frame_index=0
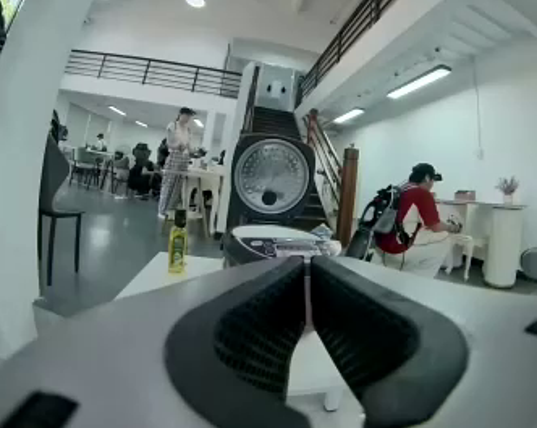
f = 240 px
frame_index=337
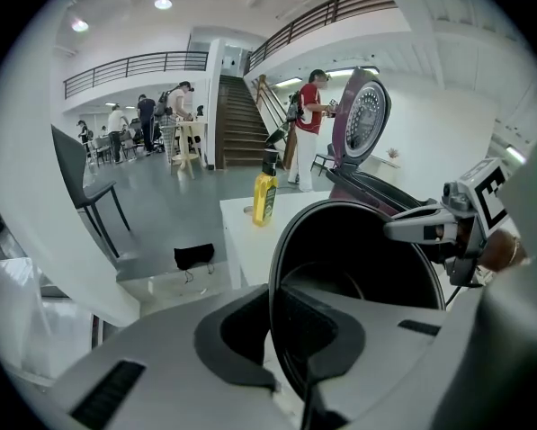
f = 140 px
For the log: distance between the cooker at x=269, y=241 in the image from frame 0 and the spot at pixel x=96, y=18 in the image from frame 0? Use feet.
25.5 ft.

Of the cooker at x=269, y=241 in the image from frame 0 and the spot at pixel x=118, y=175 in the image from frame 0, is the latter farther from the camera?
Yes.

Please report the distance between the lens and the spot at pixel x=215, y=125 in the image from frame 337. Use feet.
5.7 ft.

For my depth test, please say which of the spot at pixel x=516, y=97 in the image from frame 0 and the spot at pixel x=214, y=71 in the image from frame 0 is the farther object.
The spot at pixel x=214, y=71 in the image from frame 0.

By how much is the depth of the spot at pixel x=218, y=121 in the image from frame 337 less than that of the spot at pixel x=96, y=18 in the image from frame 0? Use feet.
8.9 ft.

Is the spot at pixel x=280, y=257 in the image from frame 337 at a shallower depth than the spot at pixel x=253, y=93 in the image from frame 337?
Yes.

